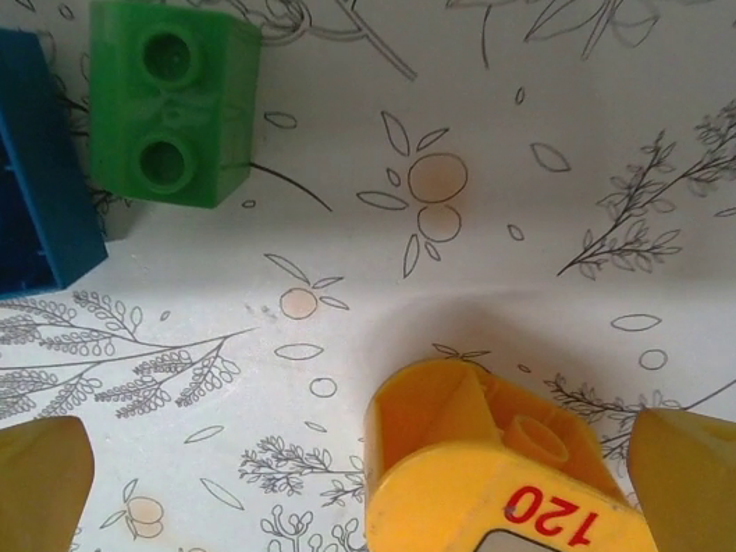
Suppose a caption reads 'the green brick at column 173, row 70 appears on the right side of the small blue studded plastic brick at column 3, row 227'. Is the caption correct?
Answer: Yes.
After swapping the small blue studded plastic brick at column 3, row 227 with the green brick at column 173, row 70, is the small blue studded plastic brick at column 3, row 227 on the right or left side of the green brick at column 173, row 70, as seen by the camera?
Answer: Right.
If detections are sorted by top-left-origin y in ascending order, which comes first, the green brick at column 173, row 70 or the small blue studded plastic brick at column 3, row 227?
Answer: The green brick.
